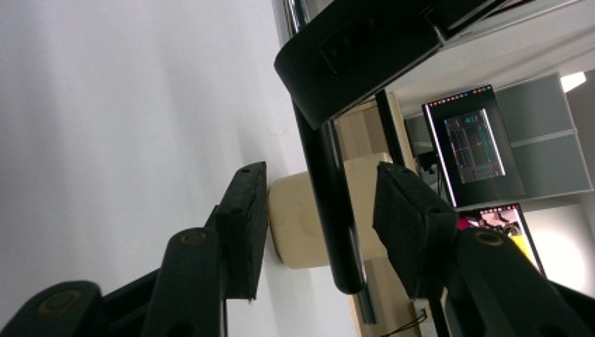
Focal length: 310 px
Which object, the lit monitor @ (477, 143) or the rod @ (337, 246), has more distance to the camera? I'd go with the lit monitor.
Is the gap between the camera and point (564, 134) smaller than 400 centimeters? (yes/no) yes
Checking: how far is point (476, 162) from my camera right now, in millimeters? Point (476, 162) sits about 1620 millimeters away.
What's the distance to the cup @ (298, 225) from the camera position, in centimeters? I'd say 25.1 centimeters.
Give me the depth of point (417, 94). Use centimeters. I'd estimate 150.5 centimeters.
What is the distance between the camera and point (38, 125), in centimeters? Somewhere near 11.8 centimeters.
